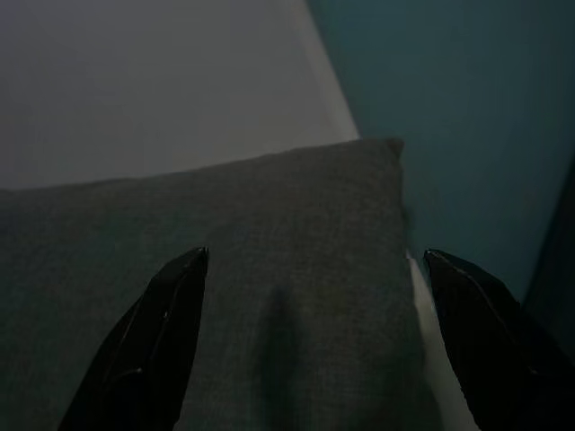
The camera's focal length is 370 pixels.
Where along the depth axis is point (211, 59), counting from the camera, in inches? approximately 12 inches
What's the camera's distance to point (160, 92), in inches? approximately 13 inches
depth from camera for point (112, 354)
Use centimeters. approximately 7 centimeters
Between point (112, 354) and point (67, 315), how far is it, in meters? approximately 0.16 meters
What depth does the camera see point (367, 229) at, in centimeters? approximately 22 centimeters
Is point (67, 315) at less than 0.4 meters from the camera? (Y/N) Y
